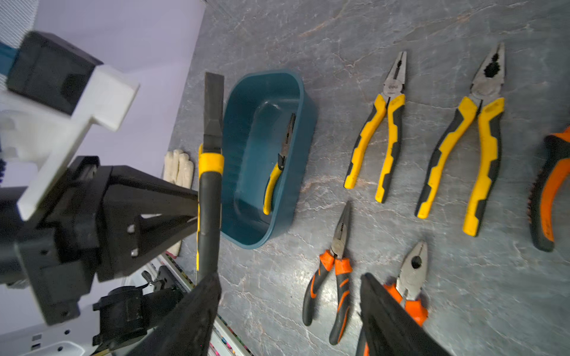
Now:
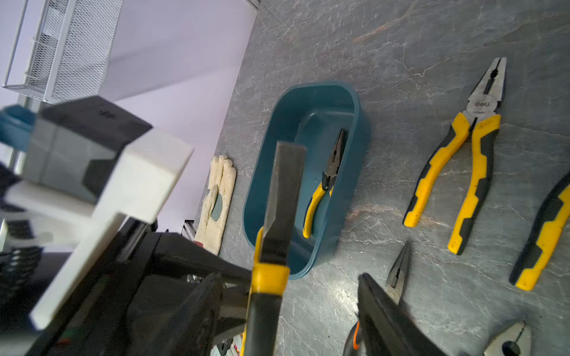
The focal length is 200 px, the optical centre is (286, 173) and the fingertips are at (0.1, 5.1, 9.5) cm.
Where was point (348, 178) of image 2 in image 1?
[298, 154]
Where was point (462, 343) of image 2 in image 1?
[389, 269]
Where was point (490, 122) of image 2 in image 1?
[398, 100]
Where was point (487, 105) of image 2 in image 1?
[396, 87]
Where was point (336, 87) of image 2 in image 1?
[284, 75]
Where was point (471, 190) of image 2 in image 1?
[388, 152]
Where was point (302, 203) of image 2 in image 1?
[260, 185]
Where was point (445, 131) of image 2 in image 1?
[370, 109]
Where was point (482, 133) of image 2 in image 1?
[393, 108]
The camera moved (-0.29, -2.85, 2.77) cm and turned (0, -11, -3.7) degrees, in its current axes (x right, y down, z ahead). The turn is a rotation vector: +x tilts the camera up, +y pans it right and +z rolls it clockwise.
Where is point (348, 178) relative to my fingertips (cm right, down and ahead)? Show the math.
Same point in image 1: (298, 154)
Lens distortion: small
With the camera's turn undone = (298, 154) rotated by (0, 11, 3.7) degrees = (339, 156)
Shift in y = 156 - 178 = -22 px
Pixels from centre = 156 - 173 = -17 px
Depth = (focal length * move down - pixels from centre * move ahead) / shift = (200 * (-2.85) - (-17) * 2.77) / (-22) = (-570 - (-47.09)) / (-22) = -522.91 / (-22) = 23.8 cm
Right of the camera = (x - centre x) * depth / focal length = (348 - 286) * 23.8 / 200 = 7.4 cm
Down from the camera = (y - centre y) * depth / focal length = (178 - 173) * 23.8 / 200 = 0.6 cm
Offset = (right, down, depth) - fingertips = (7.4, 0.6, 23.8) - (0.1, 5.1, 9.5) = (7.3, -4.5, 14.3) cm
Would the fingertips close on that exact spot? no
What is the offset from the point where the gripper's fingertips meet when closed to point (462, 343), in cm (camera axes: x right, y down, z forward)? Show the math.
Same point in image 1: (389, 269)
Lens distortion: small
With the camera's turn undone = (389, 269) rotated by (0, 11, 3.7) degrees = (436, 290)
Shift in y = 290 - 343 = -53 px
Pixels from centre = 290 - 173 = 117 px
Depth = (focal length * move down - pixels from centre * move ahead) / shift = (200 * (-2.85) - 117 * 2.77) / (-53) = (-570 - 324.09) / (-53) = -894.09 / (-53) = 16.9 cm
Right of the camera ~ 14.9 cm
Down from the camera ~ 13.5 cm
Offset = (right, down, depth) - fingertips = (14.9, 13.5, 16.9) - (0.1, 5.1, 9.5) = (14.8, 8.4, 7.4) cm
Would the fingertips close on that exact spot? no
